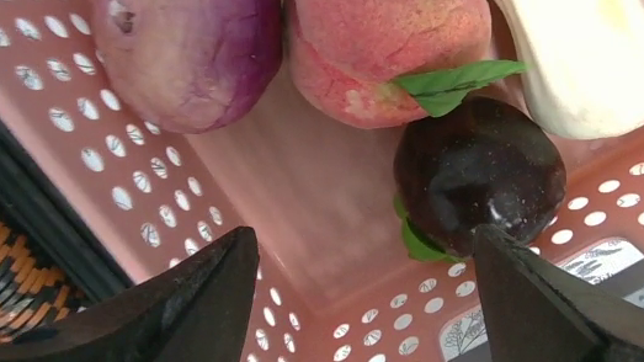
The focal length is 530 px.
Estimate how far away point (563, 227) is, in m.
0.21
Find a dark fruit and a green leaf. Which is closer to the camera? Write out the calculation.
Dark fruit: at (479, 166), depth ≈ 18.9 cm
Green leaf: at (440, 88), depth ≈ 16.4 cm
Depths: 16.4 < 18.9
Closer: green leaf
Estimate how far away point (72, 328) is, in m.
0.08
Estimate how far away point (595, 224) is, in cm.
20.6
